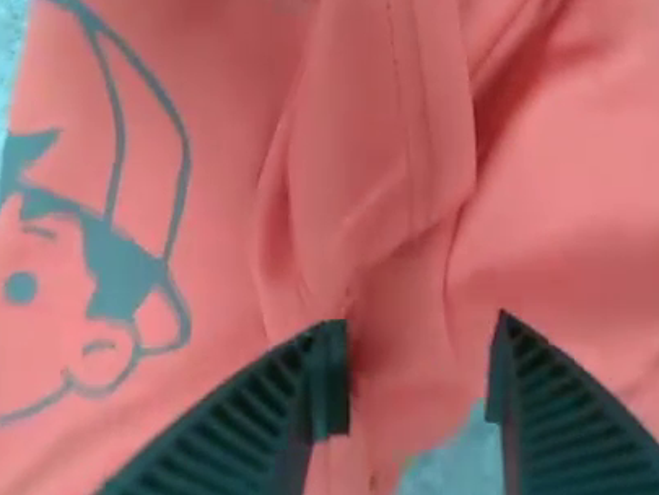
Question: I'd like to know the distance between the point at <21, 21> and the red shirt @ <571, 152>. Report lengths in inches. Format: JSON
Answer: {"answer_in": 6.3}

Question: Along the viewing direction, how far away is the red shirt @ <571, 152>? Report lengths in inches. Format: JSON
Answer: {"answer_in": 6.6}

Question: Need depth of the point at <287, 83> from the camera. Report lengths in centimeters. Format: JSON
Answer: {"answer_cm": 19.8}

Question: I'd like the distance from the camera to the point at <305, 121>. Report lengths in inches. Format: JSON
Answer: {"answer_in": 6.9}

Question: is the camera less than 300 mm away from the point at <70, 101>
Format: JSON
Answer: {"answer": true}

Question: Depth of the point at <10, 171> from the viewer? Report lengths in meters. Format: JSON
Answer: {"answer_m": 0.220}

